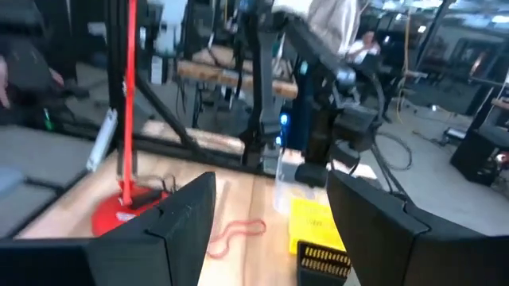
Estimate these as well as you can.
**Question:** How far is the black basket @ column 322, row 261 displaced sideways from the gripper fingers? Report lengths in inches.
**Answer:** 4.6 in to the right.

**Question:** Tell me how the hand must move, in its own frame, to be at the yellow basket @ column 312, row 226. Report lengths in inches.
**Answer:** 4.2 in to the right, 11.3 in down, 13.0 in forward.

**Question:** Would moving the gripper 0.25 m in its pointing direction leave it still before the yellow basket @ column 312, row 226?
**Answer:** Yes.

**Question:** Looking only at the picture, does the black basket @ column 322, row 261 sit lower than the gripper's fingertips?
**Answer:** Yes.

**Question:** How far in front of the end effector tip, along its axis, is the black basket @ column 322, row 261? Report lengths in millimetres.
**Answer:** ~267 mm.

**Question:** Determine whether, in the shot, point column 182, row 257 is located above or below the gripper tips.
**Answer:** Below.

